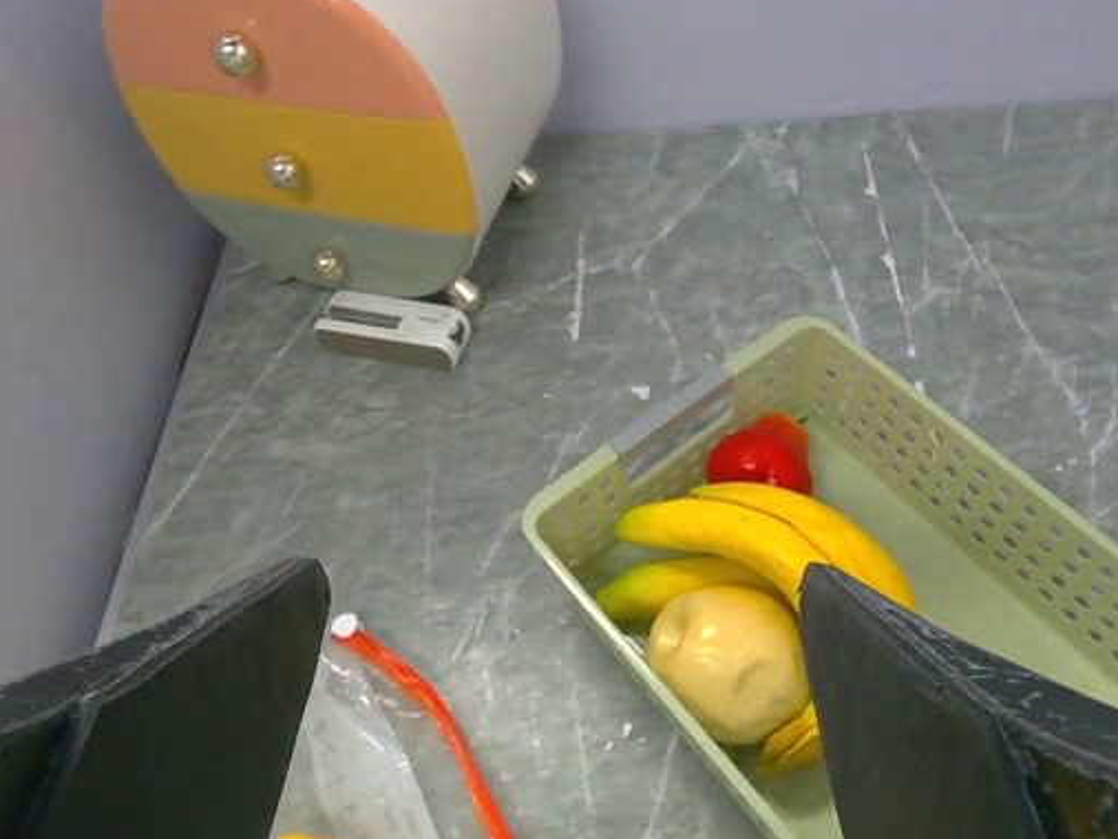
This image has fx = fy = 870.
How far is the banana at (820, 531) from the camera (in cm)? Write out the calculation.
Real size ≈ 9.5 cm
Opposite edges: (729, 483), (904, 576)
Apparent size = sqrt((904 - 729)^2 + (576 - 483)^2) = 198 px
Depth = focal length * real size / apparent size = 870 * 9.5 / 198 = 41.7 cm
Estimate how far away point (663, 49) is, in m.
0.656
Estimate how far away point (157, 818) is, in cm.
9.4
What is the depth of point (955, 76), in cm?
67.3
